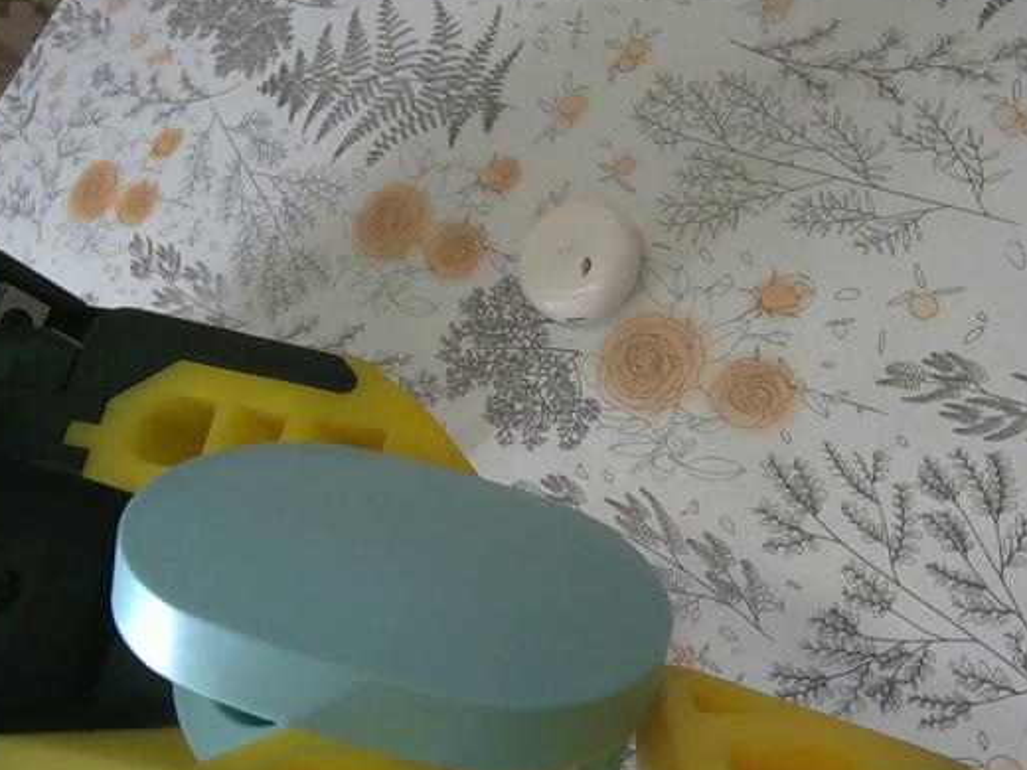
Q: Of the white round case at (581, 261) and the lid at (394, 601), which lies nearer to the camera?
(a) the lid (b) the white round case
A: a
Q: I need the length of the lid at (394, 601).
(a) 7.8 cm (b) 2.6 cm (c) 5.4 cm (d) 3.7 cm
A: c
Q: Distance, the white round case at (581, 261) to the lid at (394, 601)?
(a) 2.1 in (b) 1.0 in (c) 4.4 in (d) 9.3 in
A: d
